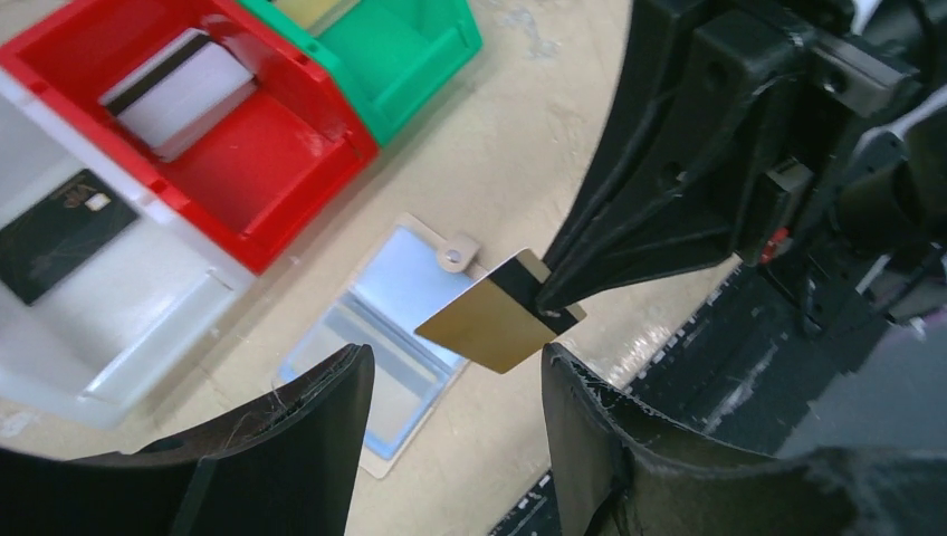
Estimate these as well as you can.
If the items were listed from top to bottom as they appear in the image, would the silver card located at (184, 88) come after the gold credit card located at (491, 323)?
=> no
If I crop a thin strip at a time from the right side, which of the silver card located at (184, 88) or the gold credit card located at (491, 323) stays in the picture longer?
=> the silver card
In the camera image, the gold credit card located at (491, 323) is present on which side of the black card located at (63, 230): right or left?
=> right
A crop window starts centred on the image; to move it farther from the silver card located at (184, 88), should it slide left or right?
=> right
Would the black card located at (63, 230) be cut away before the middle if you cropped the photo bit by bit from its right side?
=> no
